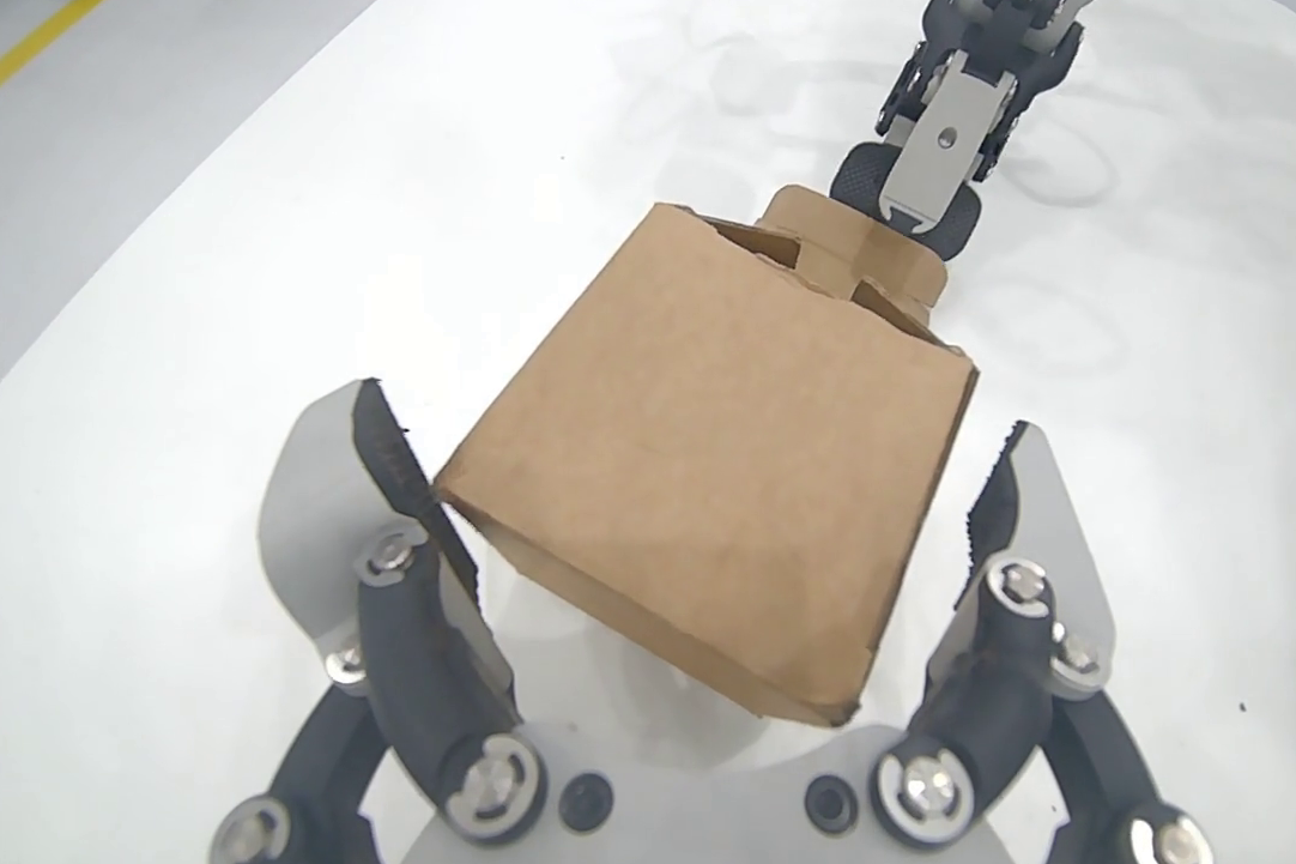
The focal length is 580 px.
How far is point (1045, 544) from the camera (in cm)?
9.2
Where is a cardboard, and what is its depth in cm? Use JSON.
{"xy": [720, 448], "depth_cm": 10.5}
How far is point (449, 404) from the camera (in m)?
0.19
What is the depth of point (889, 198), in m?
0.20
